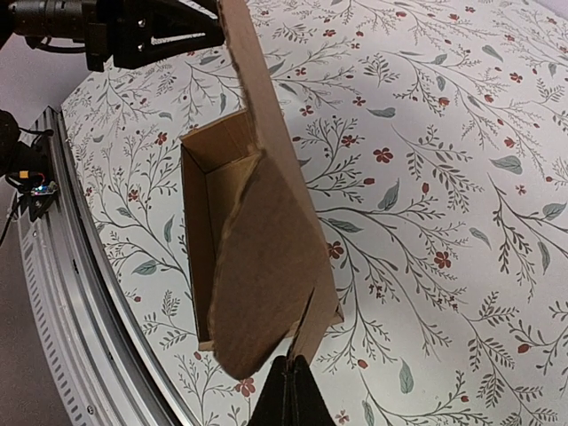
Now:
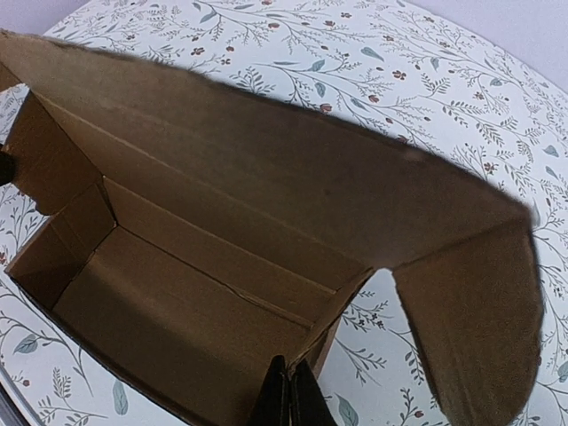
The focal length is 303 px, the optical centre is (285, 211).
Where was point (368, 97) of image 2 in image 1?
[484, 96]
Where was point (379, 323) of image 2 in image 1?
[454, 305]
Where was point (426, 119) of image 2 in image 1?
[535, 125]
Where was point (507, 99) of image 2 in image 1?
out of view
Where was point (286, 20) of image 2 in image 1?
[412, 10]
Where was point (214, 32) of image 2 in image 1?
[344, 15]
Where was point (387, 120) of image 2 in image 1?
[498, 121]
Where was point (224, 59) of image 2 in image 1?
[354, 43]
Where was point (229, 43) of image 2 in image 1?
[359, 27]
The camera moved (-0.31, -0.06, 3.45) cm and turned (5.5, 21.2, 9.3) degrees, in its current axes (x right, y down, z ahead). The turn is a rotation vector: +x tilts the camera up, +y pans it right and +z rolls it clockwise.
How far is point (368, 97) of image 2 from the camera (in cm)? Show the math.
Same point in image 1: (484, 96)
Lens distortion: too large to triangulate
Depth by eye ~ 28.3 cm
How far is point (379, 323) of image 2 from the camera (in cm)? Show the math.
Same point in image 1: (454, 305)
Lens distortion: too large to triangulate
Depth by eye ~ 19.0 cm
